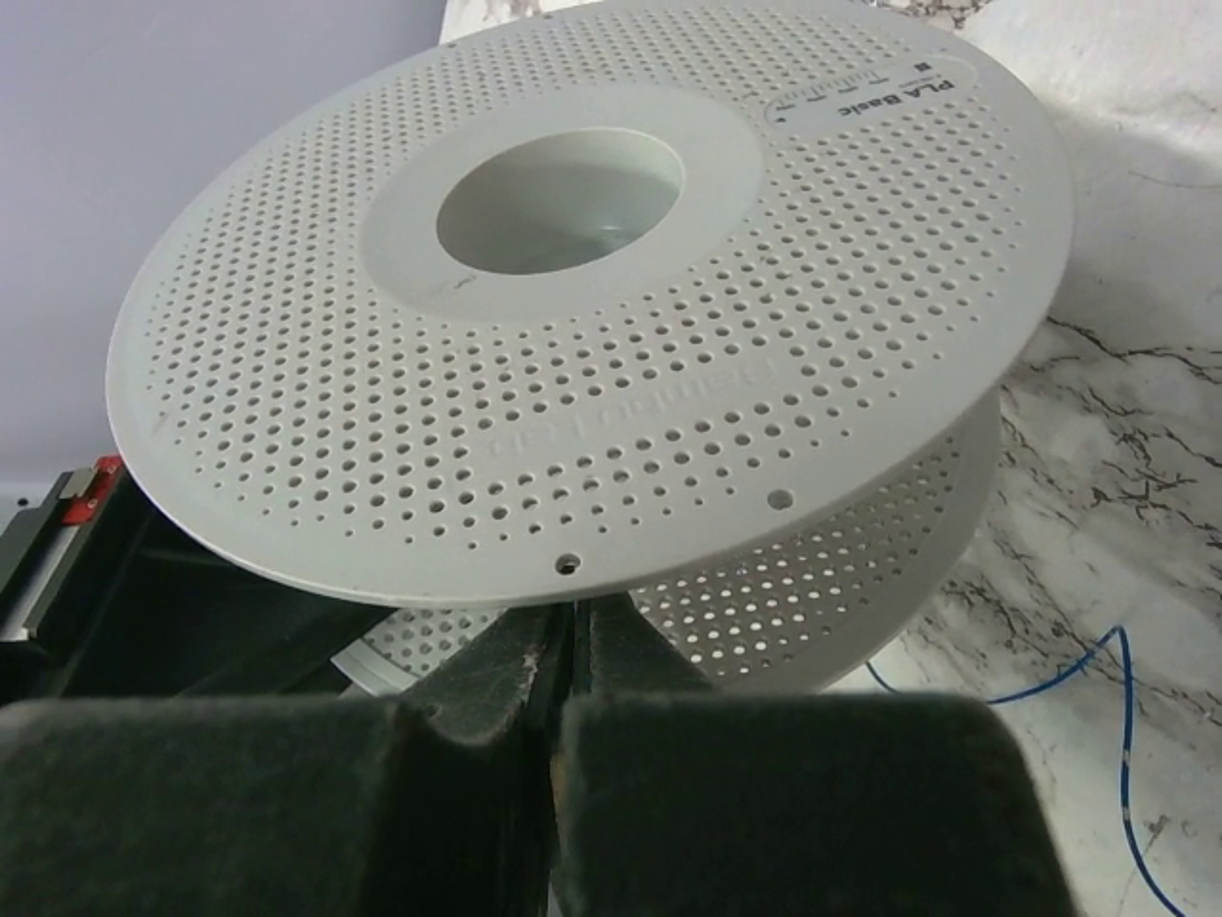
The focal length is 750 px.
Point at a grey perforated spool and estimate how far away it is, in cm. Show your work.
Position in the image: (388, 402)
Endpoints: (119, 442), (1062, 162)
Apparent size = √((1062 - 119)² + (442 - 162)²) = 984 px
Actual size ≈ 17.2 cm
Distance from the camera = focal length · actual size / apparent size = 750 · 17.2 / 984 = 13.1 cm
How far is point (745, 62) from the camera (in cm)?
17.3
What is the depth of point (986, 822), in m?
0.030
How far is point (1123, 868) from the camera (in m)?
0.217
